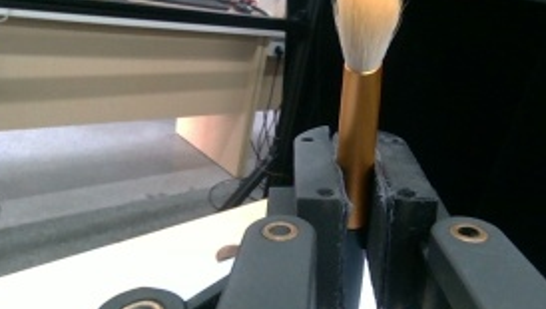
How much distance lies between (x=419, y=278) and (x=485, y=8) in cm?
124.7

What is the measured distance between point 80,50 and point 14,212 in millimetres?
637

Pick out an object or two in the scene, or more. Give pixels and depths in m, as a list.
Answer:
- light wooden desk (78, 62): 1.467 m
- makeup brush (361, 80): 0.089 m

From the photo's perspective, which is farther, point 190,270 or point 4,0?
point 4,0

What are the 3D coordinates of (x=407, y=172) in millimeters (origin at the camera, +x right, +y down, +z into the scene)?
(29, 4, 90)

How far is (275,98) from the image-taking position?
78.46 inches

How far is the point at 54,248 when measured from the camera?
1466 mm

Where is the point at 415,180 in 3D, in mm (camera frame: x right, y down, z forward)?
(29, 5, 87)

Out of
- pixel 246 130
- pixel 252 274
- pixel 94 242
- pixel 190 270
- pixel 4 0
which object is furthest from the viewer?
pixel 246 130

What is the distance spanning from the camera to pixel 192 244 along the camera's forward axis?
19.57 inches

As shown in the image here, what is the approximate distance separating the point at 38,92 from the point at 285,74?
810 millimetres

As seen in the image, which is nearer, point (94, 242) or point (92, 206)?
point (94, 242)

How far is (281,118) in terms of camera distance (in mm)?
1615

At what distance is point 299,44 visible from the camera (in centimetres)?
149.8

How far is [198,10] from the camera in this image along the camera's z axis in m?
1.238

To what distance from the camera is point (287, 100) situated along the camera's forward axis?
1574mm

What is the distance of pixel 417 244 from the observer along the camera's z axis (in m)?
0.081
